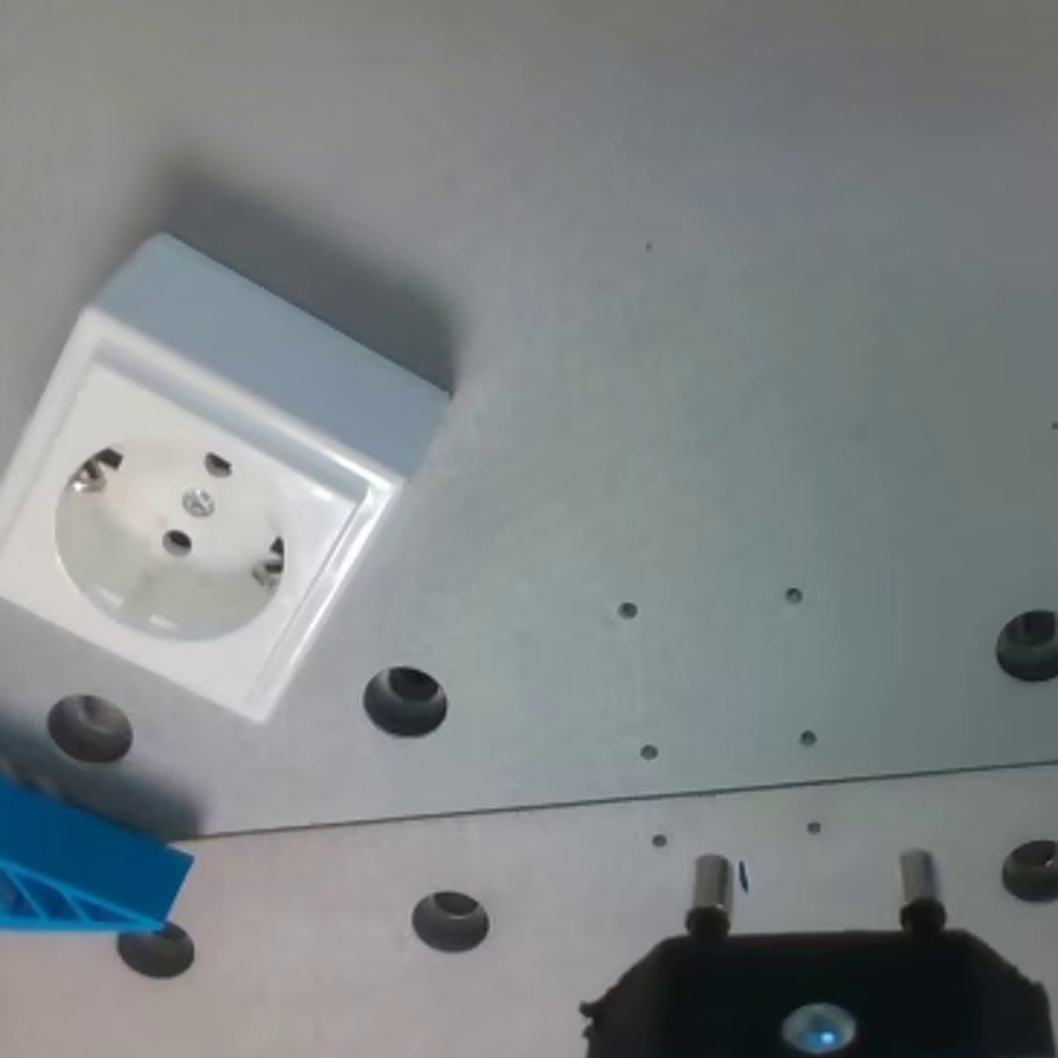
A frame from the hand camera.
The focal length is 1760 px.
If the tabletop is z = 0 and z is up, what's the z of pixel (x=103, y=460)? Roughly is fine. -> It's 37 millimetres up.
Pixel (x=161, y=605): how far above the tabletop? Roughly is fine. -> It's 43 millimetres up.
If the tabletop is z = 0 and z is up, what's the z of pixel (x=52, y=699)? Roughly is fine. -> Its height is 0 millimetres.
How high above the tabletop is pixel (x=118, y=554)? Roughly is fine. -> Its height is 39 millimetres.
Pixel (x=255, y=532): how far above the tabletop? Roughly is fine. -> Its height is 33 millimetres.
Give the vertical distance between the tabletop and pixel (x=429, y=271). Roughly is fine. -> It's 0 millimetres up.
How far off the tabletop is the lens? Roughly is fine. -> The camera is at 338 millimetres.
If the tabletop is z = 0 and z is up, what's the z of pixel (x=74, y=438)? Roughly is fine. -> It's 49 millimetres up.
